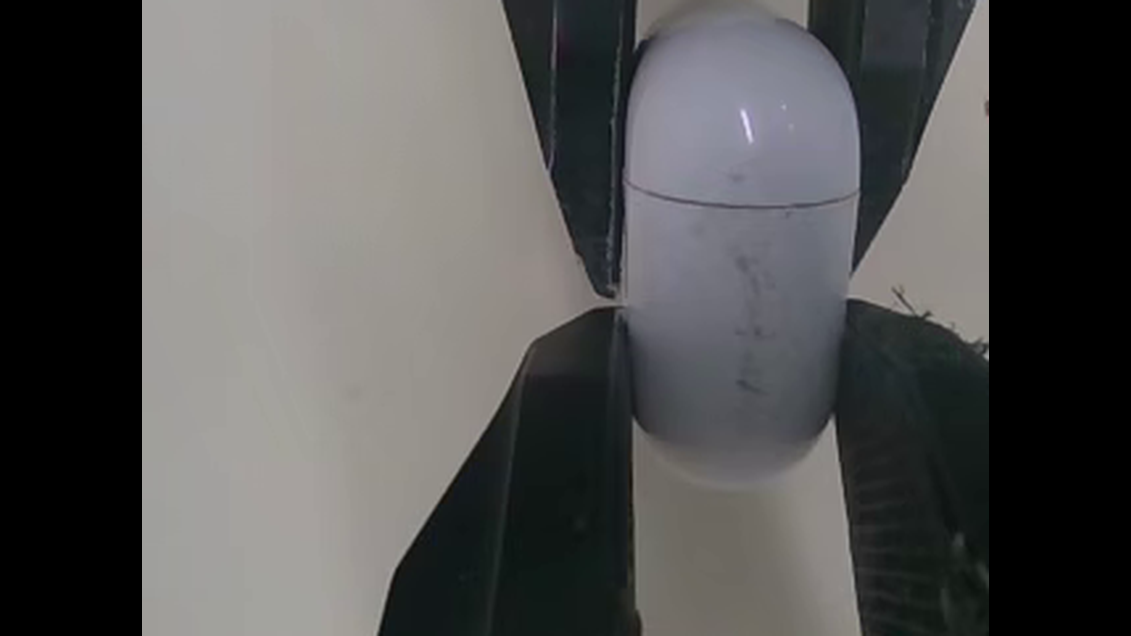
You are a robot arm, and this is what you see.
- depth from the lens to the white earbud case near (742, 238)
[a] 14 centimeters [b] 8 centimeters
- [b] 8 centimeters
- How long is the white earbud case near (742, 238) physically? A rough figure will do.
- 4 centimeters.
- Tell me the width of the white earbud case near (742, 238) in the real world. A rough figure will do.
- 2 centimeters.
